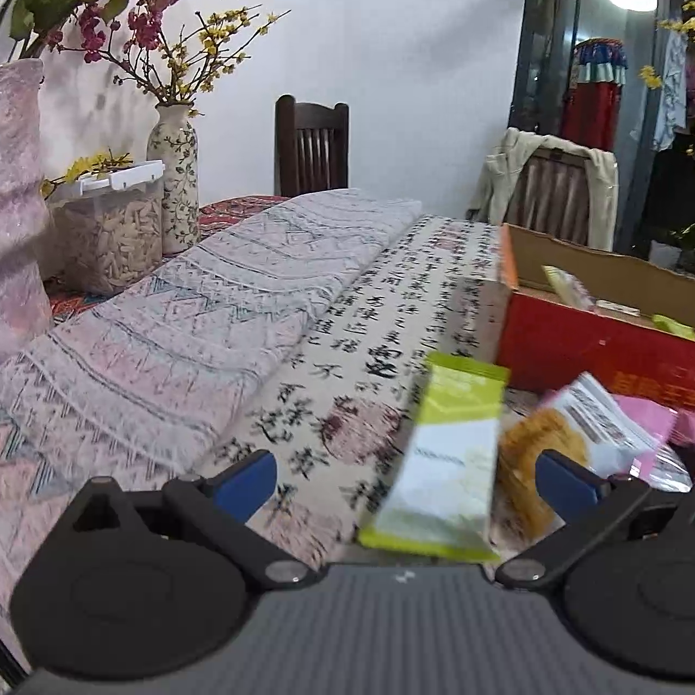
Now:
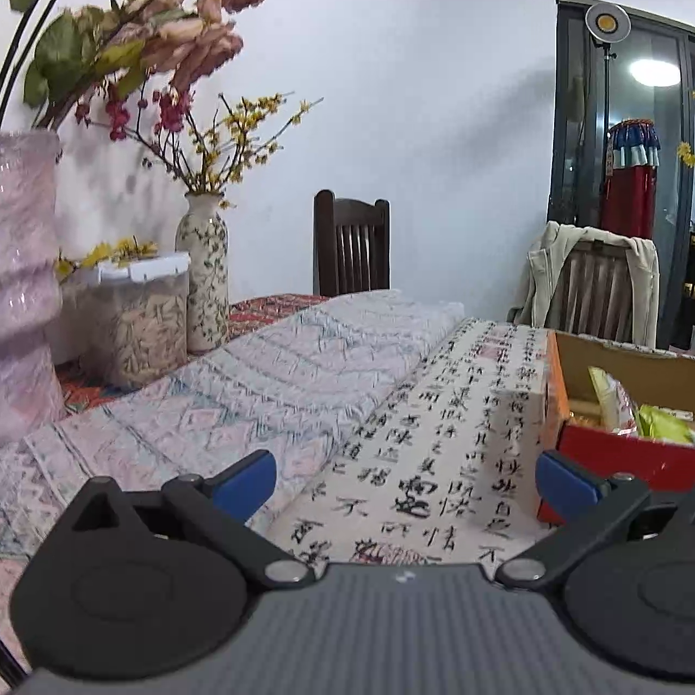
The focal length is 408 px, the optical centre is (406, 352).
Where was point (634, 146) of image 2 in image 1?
[601, 63]
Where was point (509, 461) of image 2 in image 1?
[466, 335]
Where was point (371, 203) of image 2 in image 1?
[331, 106]
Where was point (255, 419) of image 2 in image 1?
[234, 304]
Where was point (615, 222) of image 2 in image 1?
[576, 133]
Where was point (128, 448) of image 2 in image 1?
[120, 341]
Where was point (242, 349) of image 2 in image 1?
[215, 245]
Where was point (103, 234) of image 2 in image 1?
[75, 152]
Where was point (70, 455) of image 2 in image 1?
[67, 356]
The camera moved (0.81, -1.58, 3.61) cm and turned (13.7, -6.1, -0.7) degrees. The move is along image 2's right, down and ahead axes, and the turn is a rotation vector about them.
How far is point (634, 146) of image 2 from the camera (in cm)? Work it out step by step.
Same point in image 1: (601, 63)
Lens distortion: too large to triangulate
Depth: about 121.9 cm
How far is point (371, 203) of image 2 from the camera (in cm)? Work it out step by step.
Same point in image 1: (331, 106)
Lens distortion: too large to triangulate
Depth: about 120.1 cm
